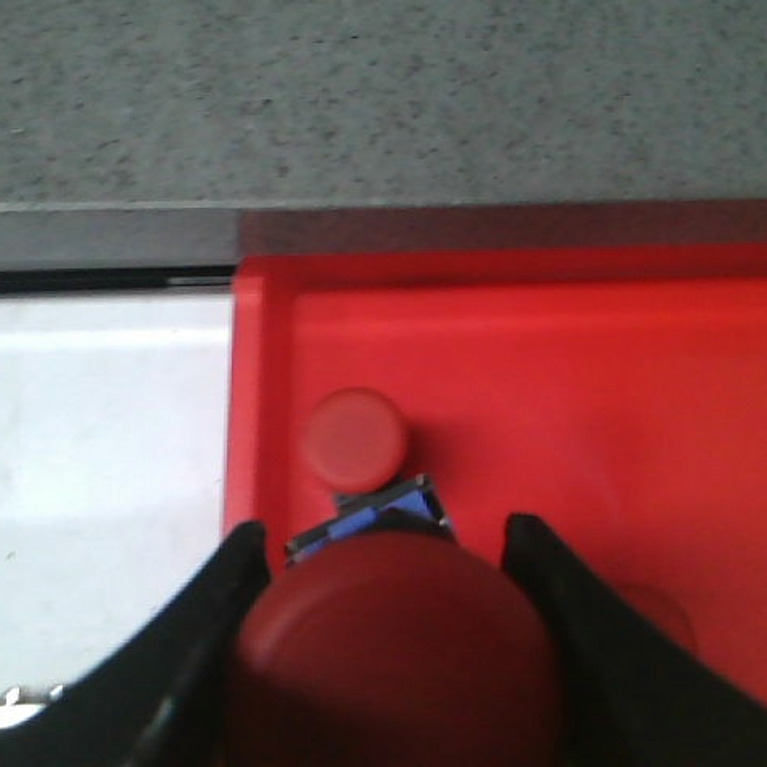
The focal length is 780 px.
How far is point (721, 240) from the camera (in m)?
0.324
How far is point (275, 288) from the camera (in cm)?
35.8
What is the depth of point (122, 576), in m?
0.333
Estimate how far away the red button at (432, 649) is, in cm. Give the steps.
Actual size ≈ 3.3 cm
Edge pixels: (235, 649), (553, 649)
Apparent size = 553 - 235 = 318 px
Distance = focal length * actual size / apparent size = 780 * 3.3 / 318 = 8.1 cm
